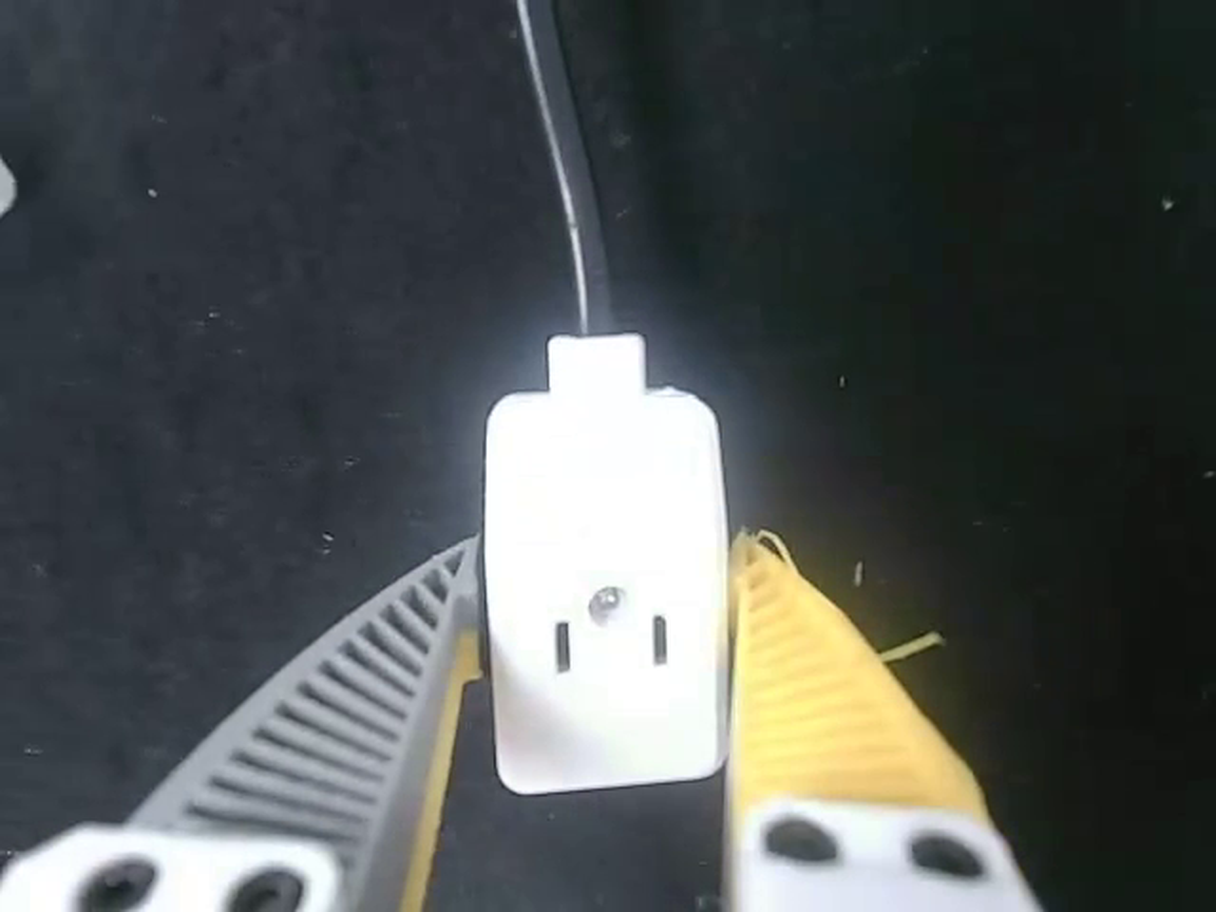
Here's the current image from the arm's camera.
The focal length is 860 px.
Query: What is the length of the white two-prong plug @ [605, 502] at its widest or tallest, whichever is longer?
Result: ~5.8 cm
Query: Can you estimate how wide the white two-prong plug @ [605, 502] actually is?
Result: ~3.1 cm
